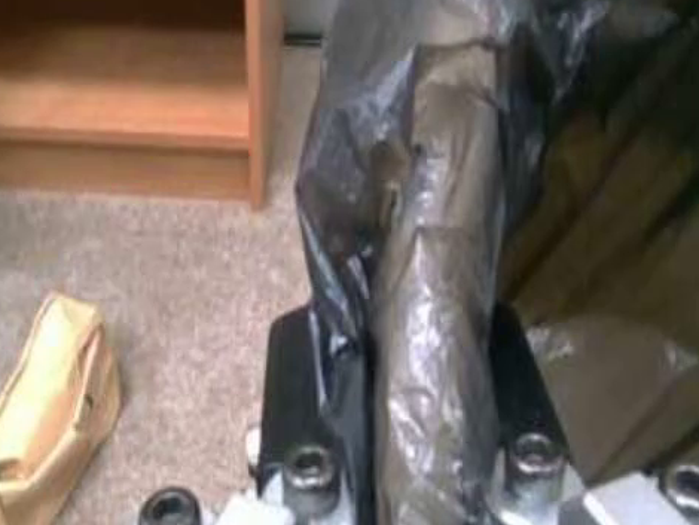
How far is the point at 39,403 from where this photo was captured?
21.07 inches

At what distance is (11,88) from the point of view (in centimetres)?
80.4

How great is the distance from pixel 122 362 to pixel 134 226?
15.6 cm

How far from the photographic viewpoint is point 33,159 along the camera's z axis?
0.79 meters

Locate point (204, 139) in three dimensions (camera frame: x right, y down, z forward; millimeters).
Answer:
(-149, -95, 766)

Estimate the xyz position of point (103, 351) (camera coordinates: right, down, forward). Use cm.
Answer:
(-19.3, 5.3, 57.8)

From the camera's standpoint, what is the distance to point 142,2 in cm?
95.5

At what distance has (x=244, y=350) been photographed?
65.6cm

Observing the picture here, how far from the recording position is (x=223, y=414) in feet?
1.99

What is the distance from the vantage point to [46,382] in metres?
0.55

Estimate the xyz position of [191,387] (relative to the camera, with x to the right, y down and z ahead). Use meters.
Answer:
(-0.133, 0.080, 0.624)

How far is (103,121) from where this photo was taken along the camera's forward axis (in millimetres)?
770

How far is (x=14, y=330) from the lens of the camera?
655 mm
